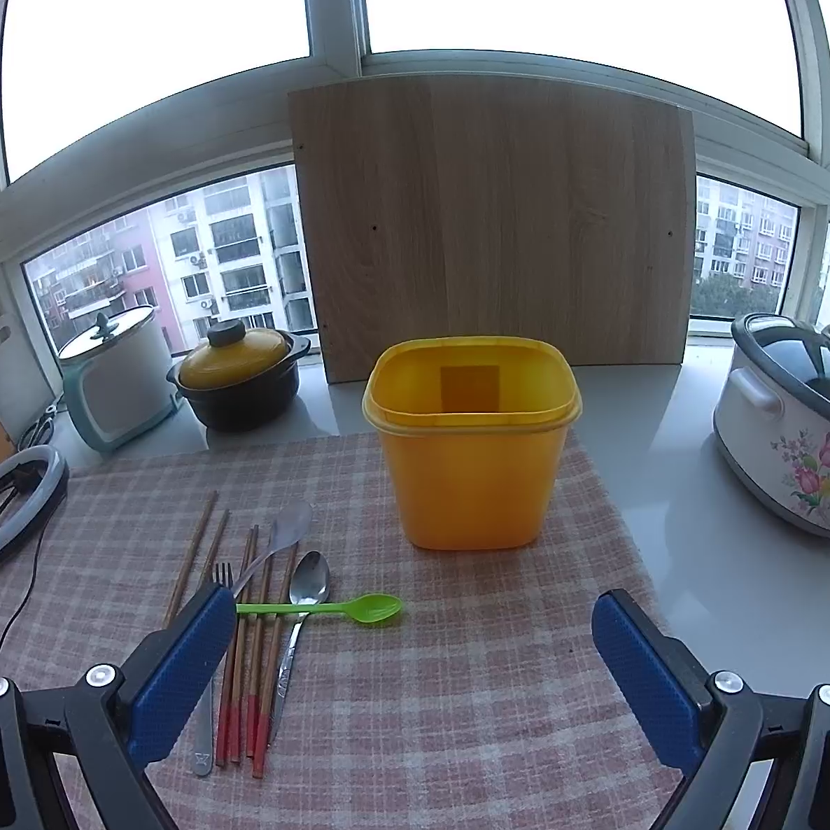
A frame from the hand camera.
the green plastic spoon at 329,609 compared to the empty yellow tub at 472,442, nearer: The empty yellow tub
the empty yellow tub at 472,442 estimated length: 17.4 cm
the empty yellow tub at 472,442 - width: 12.1 cm
